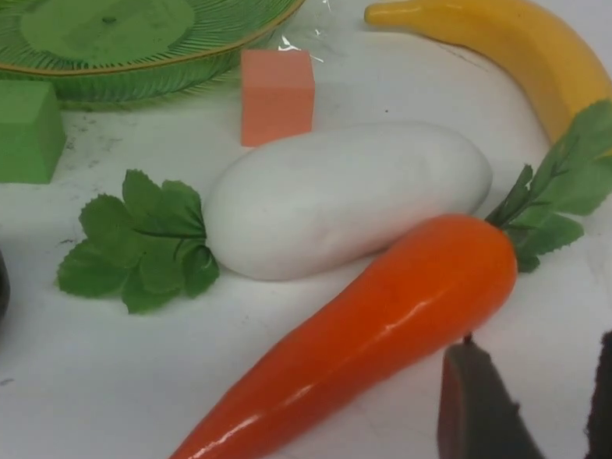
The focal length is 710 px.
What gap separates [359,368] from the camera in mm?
234

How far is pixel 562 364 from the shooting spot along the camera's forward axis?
271 millimetres

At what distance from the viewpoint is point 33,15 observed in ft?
1.435

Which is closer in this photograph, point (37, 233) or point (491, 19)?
point (37, 233)

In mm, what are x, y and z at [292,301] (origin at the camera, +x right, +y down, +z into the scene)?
(-5, 29, 282)

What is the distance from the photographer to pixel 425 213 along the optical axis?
0.278 metres

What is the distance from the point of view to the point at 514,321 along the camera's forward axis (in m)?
0.284

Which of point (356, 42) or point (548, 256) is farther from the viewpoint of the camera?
point (356, 42)

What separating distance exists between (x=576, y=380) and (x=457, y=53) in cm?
22.7

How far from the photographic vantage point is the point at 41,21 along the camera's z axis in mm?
432

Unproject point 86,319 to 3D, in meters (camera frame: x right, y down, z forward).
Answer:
(-0.084, 0.035, 0.269)

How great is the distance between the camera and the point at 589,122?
27.2 centimetres

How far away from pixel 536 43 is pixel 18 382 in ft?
0.976

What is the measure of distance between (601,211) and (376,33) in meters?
0.181

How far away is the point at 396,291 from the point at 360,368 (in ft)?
0.097

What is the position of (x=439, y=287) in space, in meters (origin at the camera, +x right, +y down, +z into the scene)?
(0.045, 0.020, 0.244)

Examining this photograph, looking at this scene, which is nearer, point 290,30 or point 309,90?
point 309,90

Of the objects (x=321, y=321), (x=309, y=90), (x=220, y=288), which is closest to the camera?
(x=321, y=321)

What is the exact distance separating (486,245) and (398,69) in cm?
18.7

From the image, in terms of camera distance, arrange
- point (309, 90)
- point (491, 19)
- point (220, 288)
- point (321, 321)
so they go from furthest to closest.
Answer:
point (491, 19)
point (309, 90)
point (220, 288)
point (321, 321)

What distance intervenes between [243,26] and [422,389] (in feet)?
0.856

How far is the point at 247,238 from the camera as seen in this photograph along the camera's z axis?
0.854 ft

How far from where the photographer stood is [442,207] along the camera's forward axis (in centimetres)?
28.3
